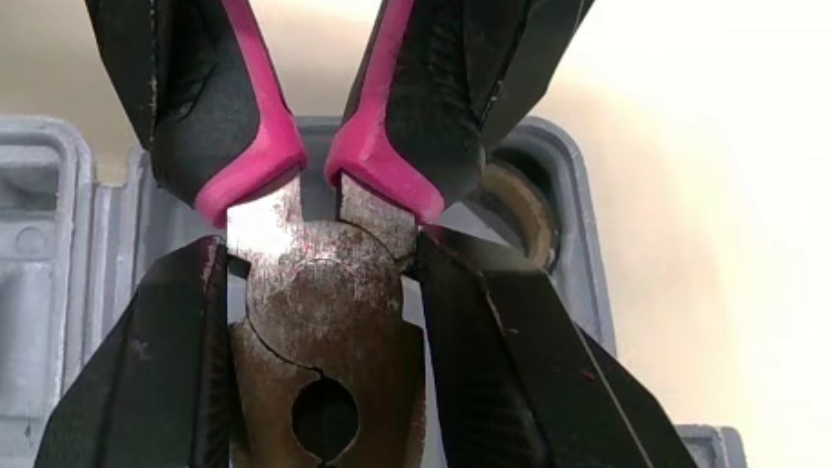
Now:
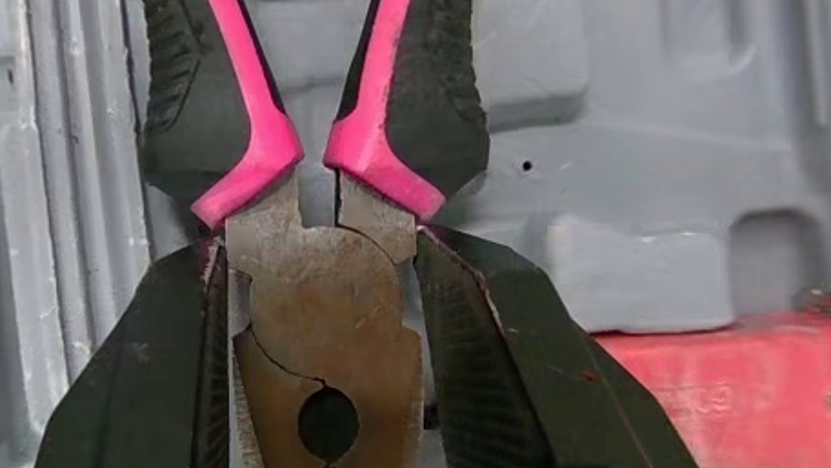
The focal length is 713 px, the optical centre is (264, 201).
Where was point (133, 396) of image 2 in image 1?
on the gripper
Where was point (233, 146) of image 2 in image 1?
moved
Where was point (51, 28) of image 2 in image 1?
hidden
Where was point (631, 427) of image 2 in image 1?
on the gripper
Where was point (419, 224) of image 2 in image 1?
on the gripper
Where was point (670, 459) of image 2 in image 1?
on the gripper
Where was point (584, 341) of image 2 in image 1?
on the gripper
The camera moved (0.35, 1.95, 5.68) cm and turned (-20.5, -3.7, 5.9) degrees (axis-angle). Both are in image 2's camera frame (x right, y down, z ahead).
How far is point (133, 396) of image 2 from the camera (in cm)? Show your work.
Match in image 1: it moves with the camera, so can't triangulate
Depth by eye: about 6.6 cm
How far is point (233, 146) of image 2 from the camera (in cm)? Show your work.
Match in image 1: it moved, so can't triangulate
Depth by eye: about 9.6 cm
